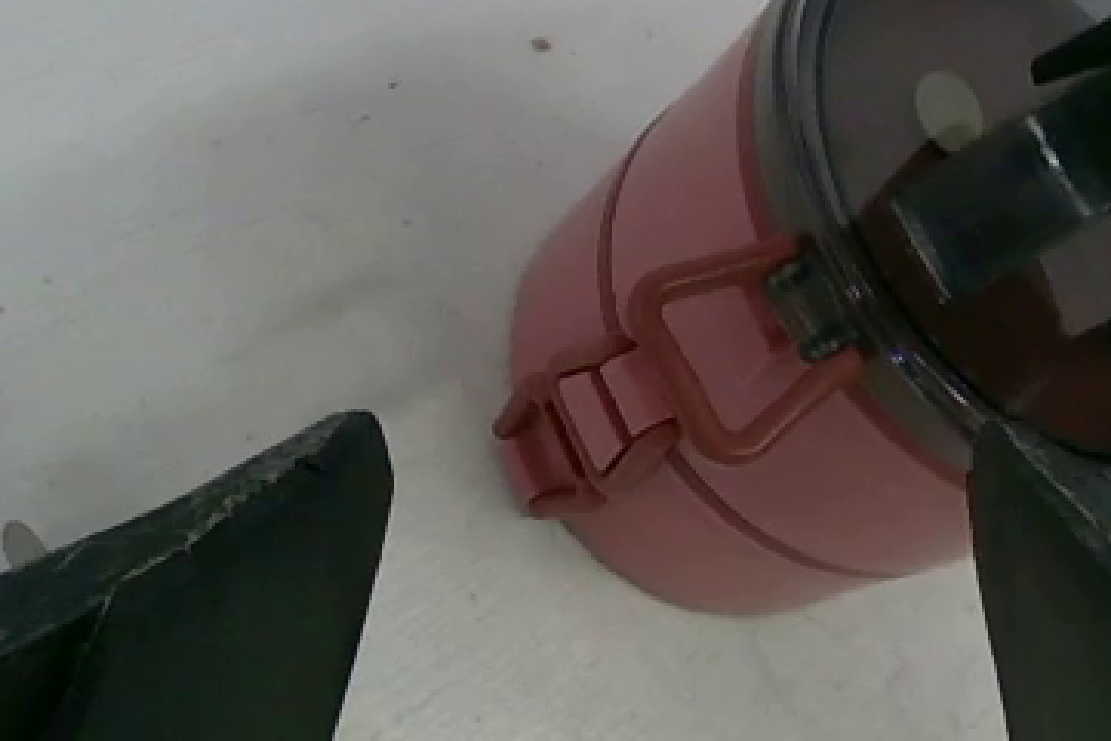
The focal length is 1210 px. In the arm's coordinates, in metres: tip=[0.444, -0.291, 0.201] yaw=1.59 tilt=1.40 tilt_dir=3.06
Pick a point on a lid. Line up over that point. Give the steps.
Lid: at (918, 19)
Where the gripper would land: (314, 687)
Offset right in the image ≈ 0.071 m
Offset up in the image ≈ 0.121 m
Image right, in the arm's axes = (cos(yaw), sin(yaw)) = (cos(1.59), sin(1.59)) = (-0.019, 1.000)
Image up, in the arm's axes = (-sin(yaw), cos(yaw)) = (-1.000, -0.019)
Move = offset right × image right + offset up × image up = 0.071 × (-0.019, 1.000) + 0.121 × (-1.000, -0.019) = (-0.122, 0.069) m
Goal = tip + move = (0.444, -0.291) + (-0.122, 0.069) = (0.322, -0.222) m
Length of the move = √((-0.122)² + 0.069²) = 0.140 m
Lined up before the move (within 0.02 m)? 0.140 ≥ 0.02, so no
